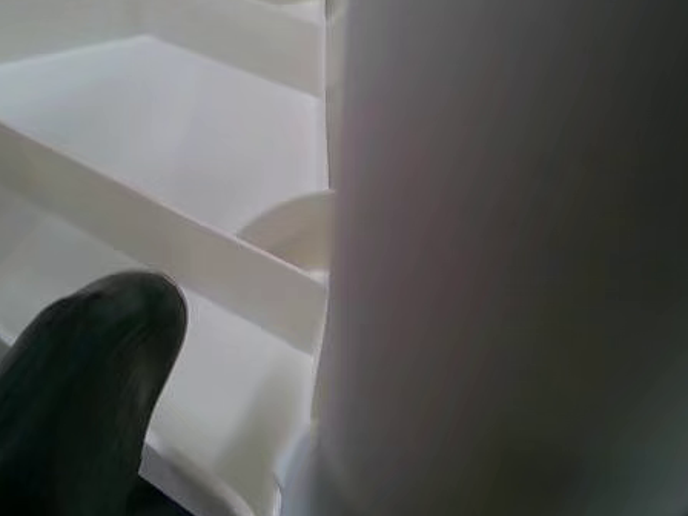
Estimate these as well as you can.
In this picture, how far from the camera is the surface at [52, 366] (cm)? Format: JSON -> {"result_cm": 6.7}
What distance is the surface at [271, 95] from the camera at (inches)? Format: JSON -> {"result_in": 8.2}
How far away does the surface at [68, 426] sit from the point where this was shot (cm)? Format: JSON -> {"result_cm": 6.6}
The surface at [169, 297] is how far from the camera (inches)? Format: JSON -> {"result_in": 3.5}
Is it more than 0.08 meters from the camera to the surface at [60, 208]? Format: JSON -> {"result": true}
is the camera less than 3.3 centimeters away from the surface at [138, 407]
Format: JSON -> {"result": false}
